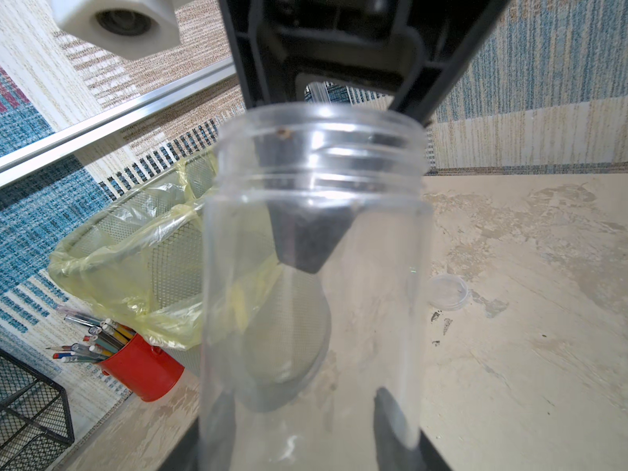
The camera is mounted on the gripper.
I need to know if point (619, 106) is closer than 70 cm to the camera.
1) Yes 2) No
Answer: 1
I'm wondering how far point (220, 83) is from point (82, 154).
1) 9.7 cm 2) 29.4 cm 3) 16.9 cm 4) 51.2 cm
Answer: 2
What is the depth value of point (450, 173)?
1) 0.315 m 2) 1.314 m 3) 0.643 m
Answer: 3
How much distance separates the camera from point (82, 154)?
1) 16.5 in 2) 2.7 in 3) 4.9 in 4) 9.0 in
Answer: 1
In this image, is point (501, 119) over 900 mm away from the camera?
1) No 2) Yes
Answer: 1
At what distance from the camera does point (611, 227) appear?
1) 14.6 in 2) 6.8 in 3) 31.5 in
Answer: 1
